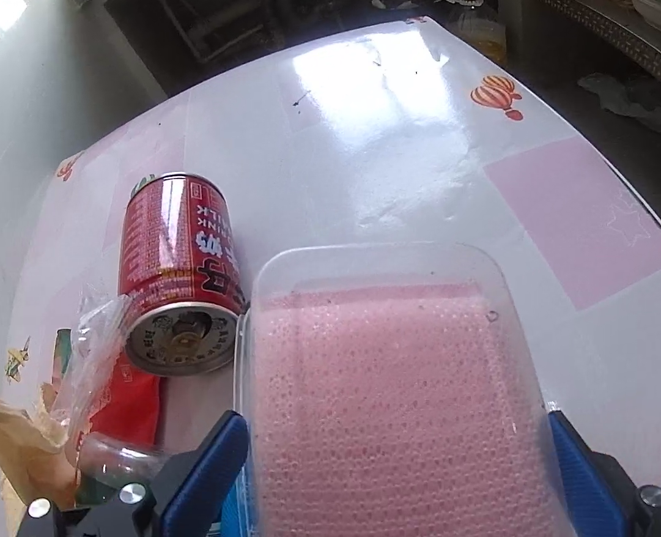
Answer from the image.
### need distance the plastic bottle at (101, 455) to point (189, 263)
Roughly 8.6 cm

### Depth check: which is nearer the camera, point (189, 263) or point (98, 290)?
Point (189, 263)

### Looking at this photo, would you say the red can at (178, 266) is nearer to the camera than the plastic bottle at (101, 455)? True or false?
False

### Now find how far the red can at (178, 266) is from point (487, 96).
Roughly 21.5 cm

